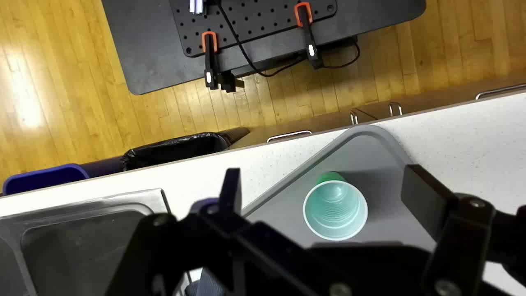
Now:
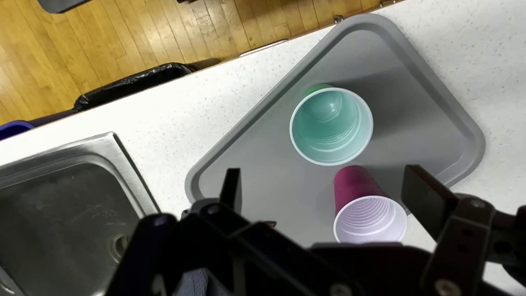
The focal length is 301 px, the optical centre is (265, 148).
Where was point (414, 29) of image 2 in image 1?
[407, 139]
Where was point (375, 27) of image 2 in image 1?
[376, 135]
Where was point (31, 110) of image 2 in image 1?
[77, 154]
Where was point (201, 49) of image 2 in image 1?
[233, 118]
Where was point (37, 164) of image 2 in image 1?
[93, 206]
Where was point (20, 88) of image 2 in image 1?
[73, 133]
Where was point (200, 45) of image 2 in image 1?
[233, 115]
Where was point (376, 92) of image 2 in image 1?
[376, 183]
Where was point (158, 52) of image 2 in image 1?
[196, 116]
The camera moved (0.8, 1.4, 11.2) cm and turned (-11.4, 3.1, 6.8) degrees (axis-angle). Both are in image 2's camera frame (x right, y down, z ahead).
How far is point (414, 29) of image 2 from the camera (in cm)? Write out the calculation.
Same point in image 1: (407, 139)
Lens distortion: small
Corrected for the turn = (407, 139) rotated by (11.4, -3.1, -6.8) degrees = (386, 63)
Parallax in y = 63 − 29 = 34 px
Pixels from centre = 63 − 148 = -85 px
Depth = (focal length × move down − pixels from centre × move ahead) ÷ parallax = (301 × 1.4 − (-85) × 11.2) ÷ 34 = (421.4 − (-952)) ÷ 34 = 1373.4 ÷ 34 = 40.4 cm
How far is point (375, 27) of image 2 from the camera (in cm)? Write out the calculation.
Same point in image 1: (376, 135)
Lens distortion: small
Corrected for the turn = (376, 135) rotated by (11.4, -3.1, -6.8) degrees = (355, 62)
Parallax in y = 62 − 27 = 35 px
Pixels from centre = 62 − 148 = -86 px
Depth = (focal length × move down − pixels from centre × move ahead) ÷ parallax = (301 × 1.4 − (-86) × 11.2) ÷ 35 = (421.4 − (-963.2)) ÷ 35 = 1384.6 ÷ 35 = 39.6 cm
